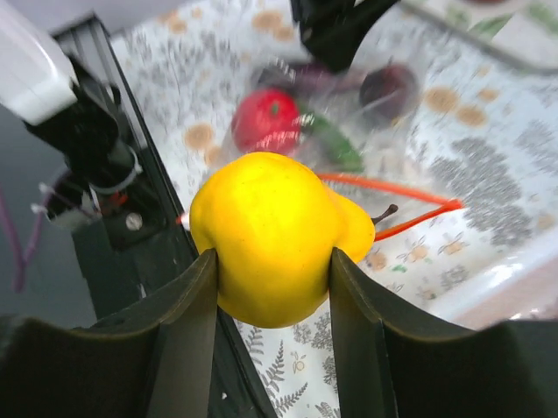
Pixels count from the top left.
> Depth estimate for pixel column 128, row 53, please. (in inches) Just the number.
20.8
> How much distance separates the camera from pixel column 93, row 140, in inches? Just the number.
13.0
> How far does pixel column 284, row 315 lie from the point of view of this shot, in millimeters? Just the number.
135
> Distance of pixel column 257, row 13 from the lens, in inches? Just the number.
20.7
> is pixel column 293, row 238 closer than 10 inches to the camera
Yes.
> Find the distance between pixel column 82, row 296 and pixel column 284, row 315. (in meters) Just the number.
0.328
